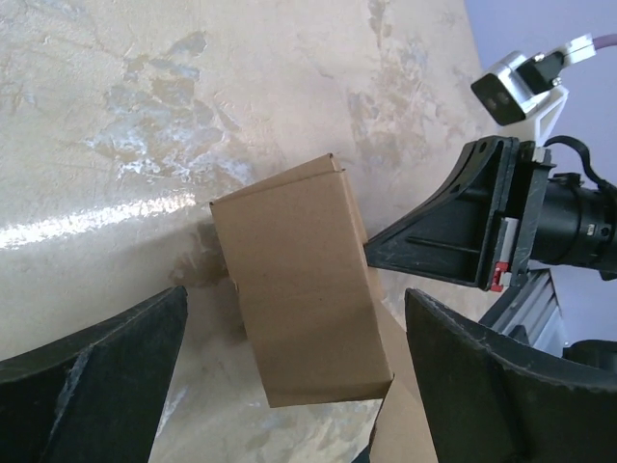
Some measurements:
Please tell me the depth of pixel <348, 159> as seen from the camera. 0.345 metres
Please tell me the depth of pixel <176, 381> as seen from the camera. 0.211 metres
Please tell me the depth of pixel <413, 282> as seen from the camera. 0.389 metres
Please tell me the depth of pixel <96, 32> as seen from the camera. 0.209 metres
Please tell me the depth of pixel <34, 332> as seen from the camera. 0.171 metres
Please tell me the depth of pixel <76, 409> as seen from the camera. 0.079 metres
